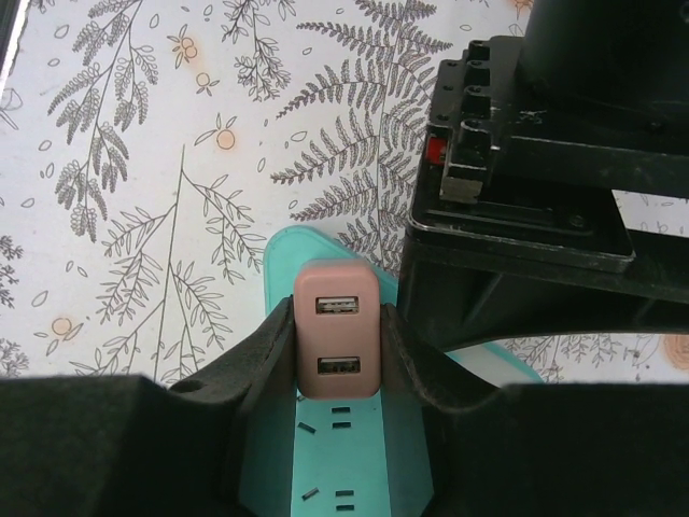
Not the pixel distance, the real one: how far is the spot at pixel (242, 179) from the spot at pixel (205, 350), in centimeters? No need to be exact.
Roughly 8 centimeters
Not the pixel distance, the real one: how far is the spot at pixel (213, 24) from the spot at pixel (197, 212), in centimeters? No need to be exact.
Roughly 9 centimeters
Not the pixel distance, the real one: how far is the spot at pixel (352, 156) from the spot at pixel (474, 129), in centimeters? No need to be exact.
Roughly 11 centimeters
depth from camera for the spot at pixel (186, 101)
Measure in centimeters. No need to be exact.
Roughly 19 centimeters
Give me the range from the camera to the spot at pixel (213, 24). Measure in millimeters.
Roughly 189 millimeters
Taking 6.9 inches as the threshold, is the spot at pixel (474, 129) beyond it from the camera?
No
